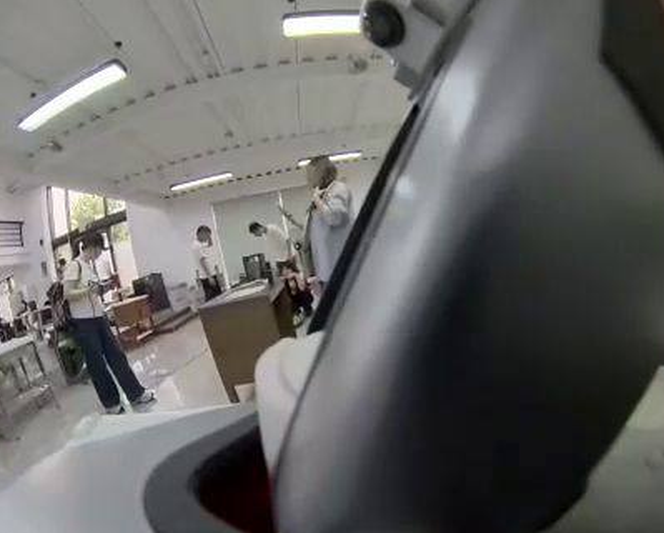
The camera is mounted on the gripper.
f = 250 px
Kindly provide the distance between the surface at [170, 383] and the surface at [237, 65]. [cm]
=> 316.2
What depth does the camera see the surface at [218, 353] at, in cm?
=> 148.3
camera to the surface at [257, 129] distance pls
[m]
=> 3.576
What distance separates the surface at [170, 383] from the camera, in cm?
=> 214.2
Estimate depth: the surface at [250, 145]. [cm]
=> 412.1
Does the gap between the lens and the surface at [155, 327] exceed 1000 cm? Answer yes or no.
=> No
